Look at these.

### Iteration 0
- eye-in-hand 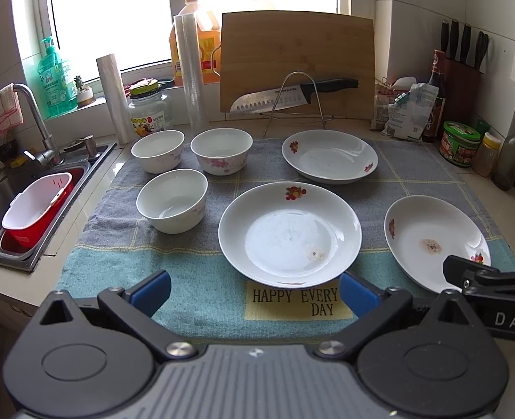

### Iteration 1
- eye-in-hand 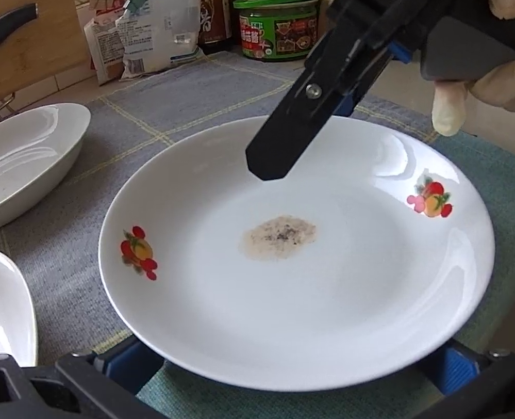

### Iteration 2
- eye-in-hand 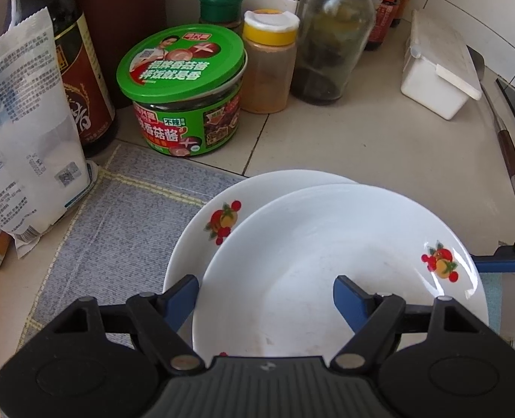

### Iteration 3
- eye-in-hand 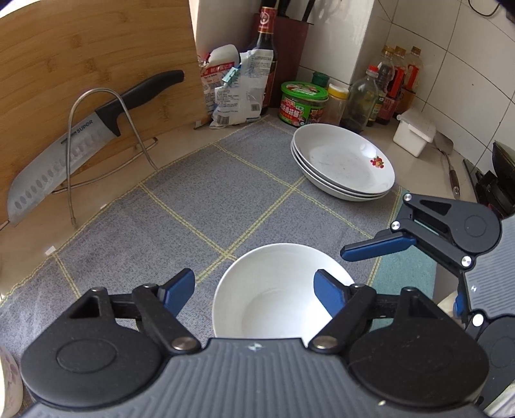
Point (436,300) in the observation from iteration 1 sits 13.6 centimetres from the camera.
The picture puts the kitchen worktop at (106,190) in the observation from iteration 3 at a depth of 29.8 centimetres.
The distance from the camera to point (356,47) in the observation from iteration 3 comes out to 41.9 centimetres.
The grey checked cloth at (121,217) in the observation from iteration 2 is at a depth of 20.9 centimetres.
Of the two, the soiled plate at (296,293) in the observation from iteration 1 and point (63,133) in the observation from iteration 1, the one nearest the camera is the soiled plate at (296,293) in the observation from iteration 1.
